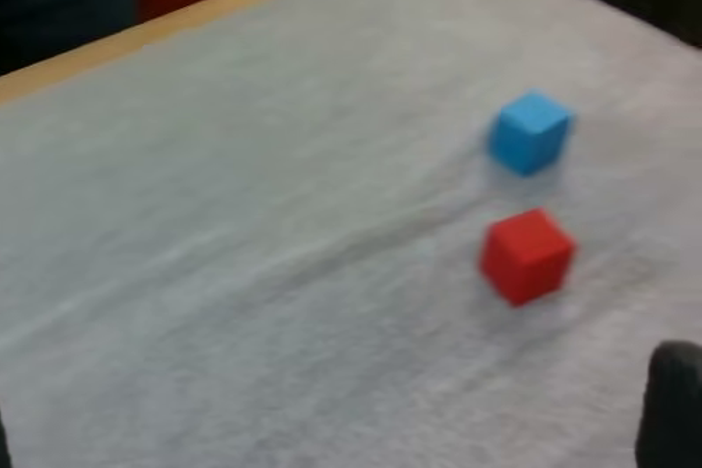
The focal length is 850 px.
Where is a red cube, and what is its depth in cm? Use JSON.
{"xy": [526, 254], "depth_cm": 51.8}
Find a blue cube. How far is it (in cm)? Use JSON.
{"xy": [529, 132], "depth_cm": 60.2}
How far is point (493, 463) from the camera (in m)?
0.461
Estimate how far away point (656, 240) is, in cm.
57.6
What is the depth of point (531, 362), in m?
0.507
